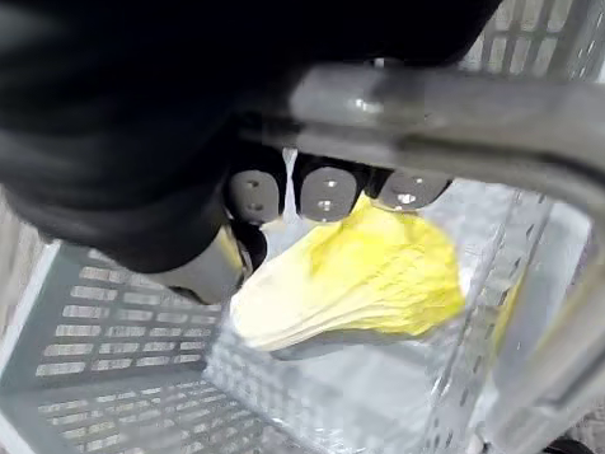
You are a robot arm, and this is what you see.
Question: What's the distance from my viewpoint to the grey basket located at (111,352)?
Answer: 0.289 m

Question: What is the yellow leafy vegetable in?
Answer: A grey plastic basket

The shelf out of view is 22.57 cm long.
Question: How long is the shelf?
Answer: 22.57 cm

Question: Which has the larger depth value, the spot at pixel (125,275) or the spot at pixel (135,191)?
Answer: The spot at pixel (125,275)

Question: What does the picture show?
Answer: A black robotic hand reaches over a yellow and white leafy vegetable in a grey plastic basket.

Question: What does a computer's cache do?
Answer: It keeps frequently used data close at hand so it can be accessed faster.

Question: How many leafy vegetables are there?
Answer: One

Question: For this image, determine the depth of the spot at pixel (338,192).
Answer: 0.097 m

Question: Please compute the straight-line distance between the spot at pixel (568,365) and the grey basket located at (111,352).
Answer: 0.304 m

